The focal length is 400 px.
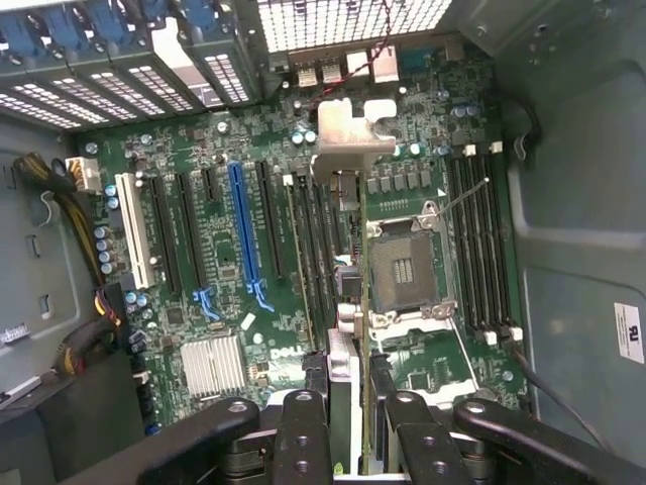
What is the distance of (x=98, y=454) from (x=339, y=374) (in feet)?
0.613

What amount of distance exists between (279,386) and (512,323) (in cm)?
19.0

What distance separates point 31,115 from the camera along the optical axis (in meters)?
0.246

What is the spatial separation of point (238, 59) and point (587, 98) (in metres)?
0.193

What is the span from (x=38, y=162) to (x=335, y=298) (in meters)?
0.214

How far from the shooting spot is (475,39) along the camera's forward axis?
0.246m

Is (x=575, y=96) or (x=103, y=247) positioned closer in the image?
(x=575, y=96)

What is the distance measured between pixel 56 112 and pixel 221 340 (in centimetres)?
19.0

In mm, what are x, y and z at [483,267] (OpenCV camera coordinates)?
(128, 16, 313)

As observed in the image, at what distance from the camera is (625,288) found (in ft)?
0.688

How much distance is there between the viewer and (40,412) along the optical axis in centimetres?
19.9

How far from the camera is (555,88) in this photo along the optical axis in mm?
241

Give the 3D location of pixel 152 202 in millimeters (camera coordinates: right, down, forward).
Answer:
(-127, -34, 298)

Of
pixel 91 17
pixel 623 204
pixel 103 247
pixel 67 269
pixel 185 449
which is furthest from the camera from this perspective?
pixel 103 247

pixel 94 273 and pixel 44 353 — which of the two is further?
pixel 94 273

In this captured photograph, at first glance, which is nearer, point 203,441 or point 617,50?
point 203,441

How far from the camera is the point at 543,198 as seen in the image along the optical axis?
27.3 cm

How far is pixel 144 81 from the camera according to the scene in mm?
224

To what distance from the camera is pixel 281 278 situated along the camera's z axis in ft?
1.011

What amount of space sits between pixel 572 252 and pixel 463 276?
0.266 feet

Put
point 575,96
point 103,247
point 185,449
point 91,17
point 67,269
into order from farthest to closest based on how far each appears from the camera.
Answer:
point 103,247 → point 67,269 → point 575,96 → point 91,17 → point 185,449

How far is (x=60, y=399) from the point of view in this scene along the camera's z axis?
214mm

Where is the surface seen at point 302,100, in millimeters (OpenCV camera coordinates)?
(-15, -110, 298)
